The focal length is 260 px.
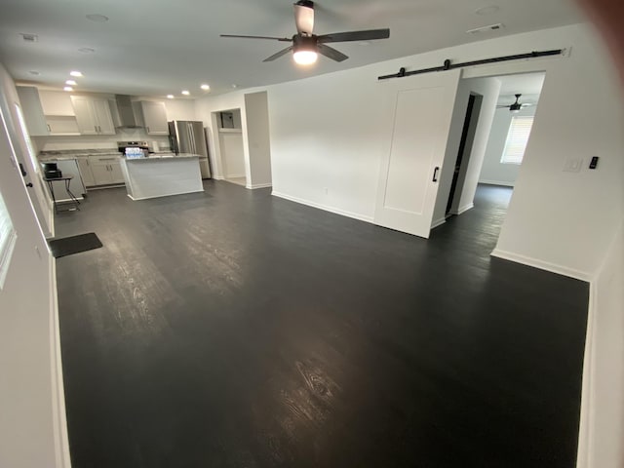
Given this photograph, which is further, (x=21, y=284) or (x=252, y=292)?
(x=252, y=292)

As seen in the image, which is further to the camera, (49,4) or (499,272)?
(499,272)

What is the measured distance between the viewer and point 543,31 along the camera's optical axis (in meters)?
2.62

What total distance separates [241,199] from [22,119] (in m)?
4.64

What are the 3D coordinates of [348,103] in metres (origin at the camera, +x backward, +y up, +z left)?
(-4.44, 2.19, -0.61)

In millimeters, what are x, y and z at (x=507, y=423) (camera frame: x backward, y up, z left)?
(-1478, -1061, -1093)

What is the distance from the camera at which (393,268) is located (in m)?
3.11

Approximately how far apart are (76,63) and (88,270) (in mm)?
3337

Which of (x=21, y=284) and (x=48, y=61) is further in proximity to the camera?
(x=48, y=61)

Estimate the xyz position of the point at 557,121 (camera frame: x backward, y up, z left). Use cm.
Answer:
(-276, 118, -257)

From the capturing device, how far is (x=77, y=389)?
1.64m

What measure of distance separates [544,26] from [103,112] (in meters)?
9.05

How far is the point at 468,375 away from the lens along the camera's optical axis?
5.76 feet

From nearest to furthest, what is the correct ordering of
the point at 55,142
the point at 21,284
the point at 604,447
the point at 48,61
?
the point at 604,447 < the point at 21,284 < the point at 48,61 < the point at 55,142

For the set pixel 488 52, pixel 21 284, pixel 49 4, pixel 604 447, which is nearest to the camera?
pixel 604 447

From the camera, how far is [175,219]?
4.66 m

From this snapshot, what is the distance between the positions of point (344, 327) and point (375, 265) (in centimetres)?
119

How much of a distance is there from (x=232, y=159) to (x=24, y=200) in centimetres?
668

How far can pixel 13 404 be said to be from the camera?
3.13 feet

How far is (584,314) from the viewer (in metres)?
2.35

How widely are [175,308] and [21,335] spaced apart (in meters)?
1.16

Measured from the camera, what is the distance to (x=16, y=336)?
115 cm

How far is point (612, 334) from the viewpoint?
61.2 inches
